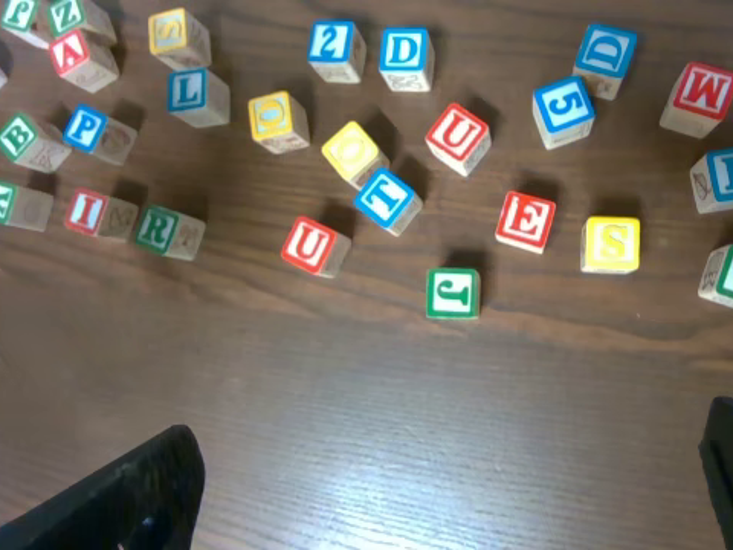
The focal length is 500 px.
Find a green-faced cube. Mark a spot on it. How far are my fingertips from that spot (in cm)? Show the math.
Where the fingertips would meet: pixel (435, 454), depth ≈ 9.5 cm
Green-faced cube: pixel (452, 283), depth ≈ 30.3 cm
Forward = object depth - fingertip depth = 30.3 - 9.5 = 20.8 cm
Right of the fingertips ≈ 1.0 cm
Down from the fingertips ≈ -2.8 cm
Distance = √(forward² + right² + down²) = √(20.8² + 1.0² + (-2.8)²) = 21.0 cm
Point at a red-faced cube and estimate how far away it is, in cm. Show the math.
Position in the image: (527, 211)
Edges: (502, 215), (550, 229)
Apparent span = √((550 - 502)² + (229 - 215)²) = 50 px
Actual span ≈ 3.0 cm
Depth = focal length × actual span / apparent span = 500 × 3.0 / 50 = 30.0 cm
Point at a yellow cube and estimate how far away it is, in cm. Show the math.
Position in the image: (613, 234)
Edges: (582, 245), (639, 245)
Apparent span = 639 - 582 = 57 px
Actual span ≈ 3.2 cm
Depth = focal length × actual span / apparent span = 500 × 3.2 / 57 = 28.1 cm
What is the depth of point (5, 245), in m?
0.401
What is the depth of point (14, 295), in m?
0.395
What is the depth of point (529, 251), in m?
0.327
